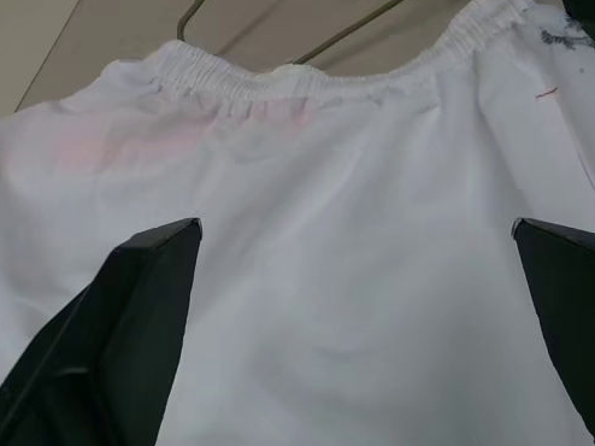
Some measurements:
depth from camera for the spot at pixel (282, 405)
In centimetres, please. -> About 19.4 centimetres
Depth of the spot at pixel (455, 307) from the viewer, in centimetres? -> About 19.9 centimetres
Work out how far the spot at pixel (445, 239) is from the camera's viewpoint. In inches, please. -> About 8.5 inches
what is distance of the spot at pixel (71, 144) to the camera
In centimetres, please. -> About 30.3 centimetres
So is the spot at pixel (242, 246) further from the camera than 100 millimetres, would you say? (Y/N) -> Y
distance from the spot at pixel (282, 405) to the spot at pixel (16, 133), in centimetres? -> About 25.8 centimetres
